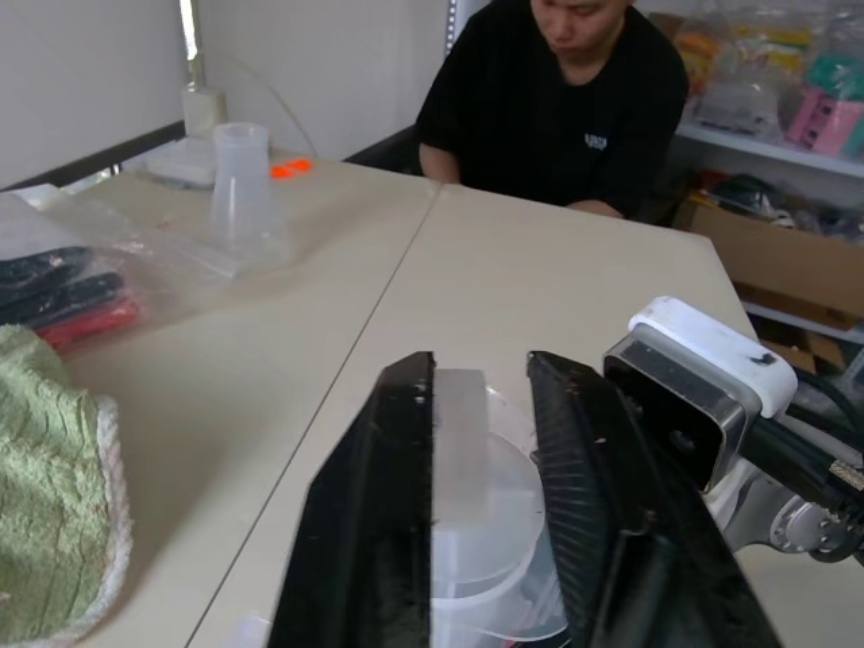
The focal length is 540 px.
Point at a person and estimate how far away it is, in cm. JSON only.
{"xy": [562, 95], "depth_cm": 94.9}
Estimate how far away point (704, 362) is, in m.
0.15
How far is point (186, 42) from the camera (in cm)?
97.9
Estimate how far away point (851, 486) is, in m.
0.13
